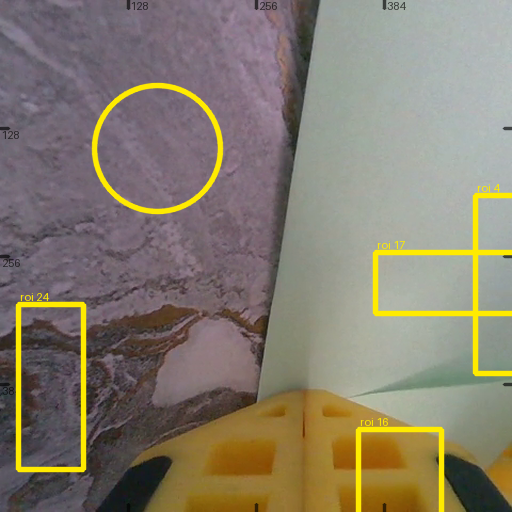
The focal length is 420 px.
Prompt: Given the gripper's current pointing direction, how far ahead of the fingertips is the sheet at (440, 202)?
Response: 20 mm

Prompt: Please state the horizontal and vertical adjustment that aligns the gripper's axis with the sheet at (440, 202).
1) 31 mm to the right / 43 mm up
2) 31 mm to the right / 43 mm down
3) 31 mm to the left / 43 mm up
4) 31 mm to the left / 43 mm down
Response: 1

